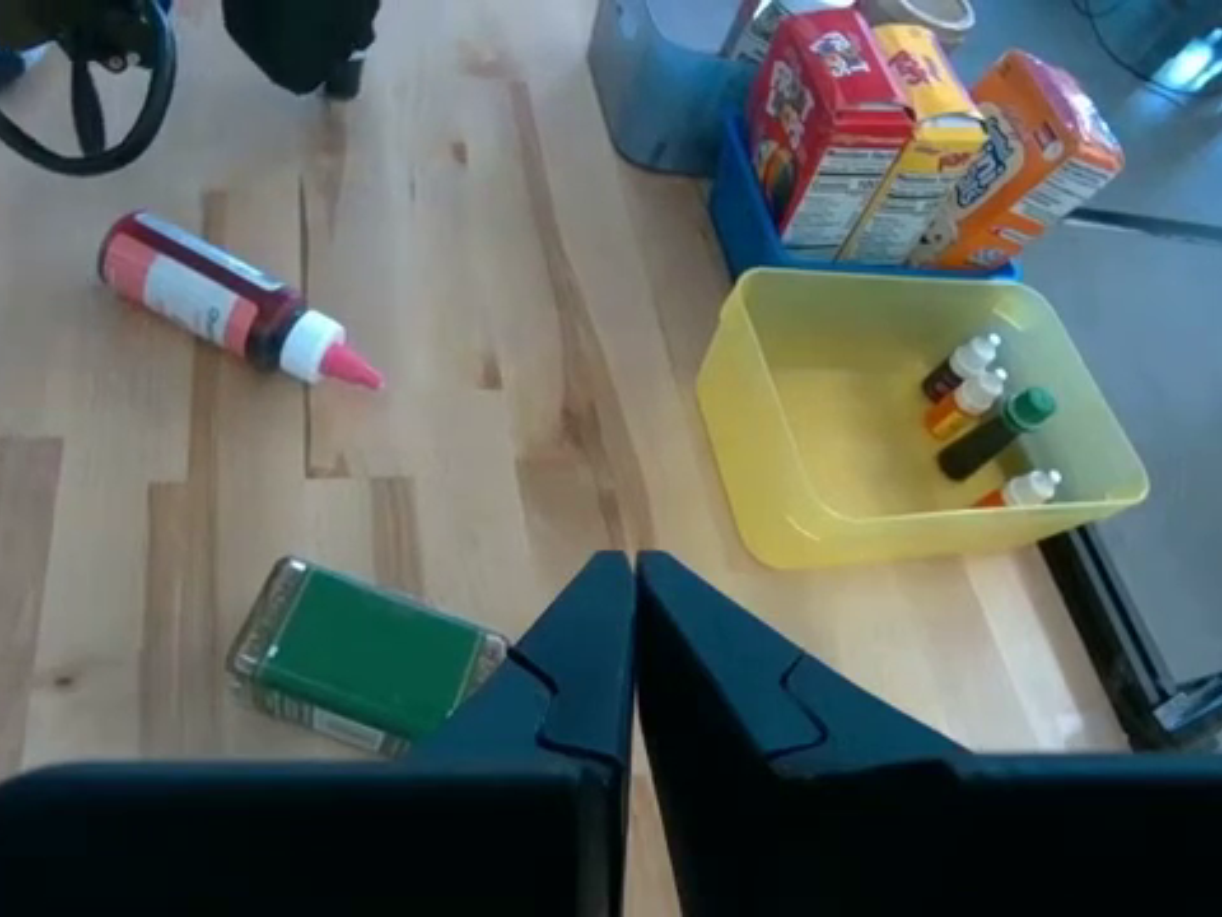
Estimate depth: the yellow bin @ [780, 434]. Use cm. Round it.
Approximately 33 cm.
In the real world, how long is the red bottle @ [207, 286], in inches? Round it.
It's 5 in long.
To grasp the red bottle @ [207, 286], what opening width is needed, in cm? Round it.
Maybe 3 cm.
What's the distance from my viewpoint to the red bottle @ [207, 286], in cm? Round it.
32 cm from the camera.
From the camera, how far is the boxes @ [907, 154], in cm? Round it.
Depth: 37 cm.
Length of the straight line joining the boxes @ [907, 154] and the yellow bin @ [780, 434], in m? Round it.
Around 0.15 m, point to point.
